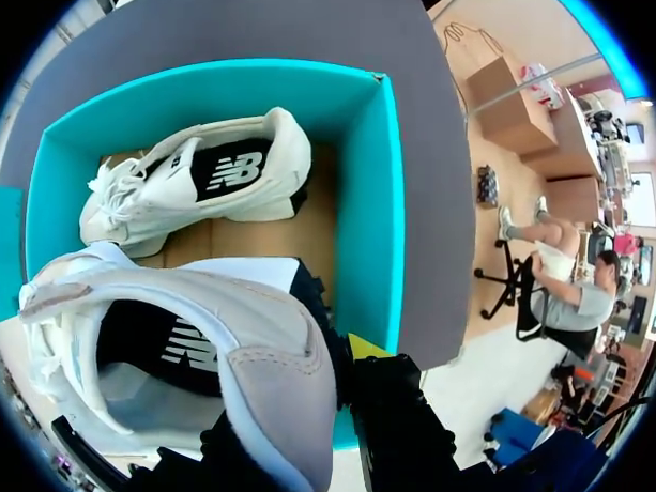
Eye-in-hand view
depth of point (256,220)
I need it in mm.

238 mm

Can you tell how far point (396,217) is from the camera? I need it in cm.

13.2 cm

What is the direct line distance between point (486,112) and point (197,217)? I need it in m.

1.916 m

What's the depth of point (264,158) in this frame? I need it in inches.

7.7 in

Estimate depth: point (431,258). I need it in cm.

29.9 cm

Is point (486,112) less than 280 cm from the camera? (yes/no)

Yes

